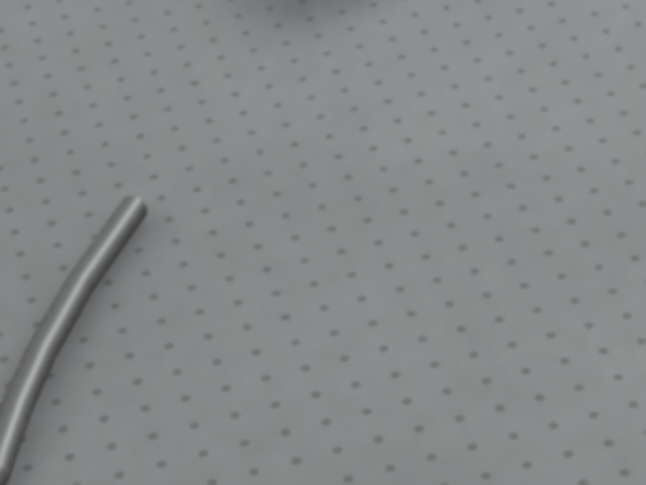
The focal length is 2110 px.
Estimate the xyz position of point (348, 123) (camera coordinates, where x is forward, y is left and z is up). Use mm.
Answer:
(523, -6, 29)

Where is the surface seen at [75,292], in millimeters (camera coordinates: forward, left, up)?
(472, 55, -11)

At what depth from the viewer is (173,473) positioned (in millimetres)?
434

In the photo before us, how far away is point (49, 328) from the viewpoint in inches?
18.23

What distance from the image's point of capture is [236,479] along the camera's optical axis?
1.415 ft

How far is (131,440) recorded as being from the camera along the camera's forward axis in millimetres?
443

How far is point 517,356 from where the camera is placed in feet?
1.482

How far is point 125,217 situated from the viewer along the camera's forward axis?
491mm

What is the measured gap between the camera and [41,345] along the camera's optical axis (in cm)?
45.9

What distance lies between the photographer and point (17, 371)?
0.453m

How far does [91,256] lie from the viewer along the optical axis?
481mm

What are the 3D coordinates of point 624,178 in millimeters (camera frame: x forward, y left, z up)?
(496, -71, 15)
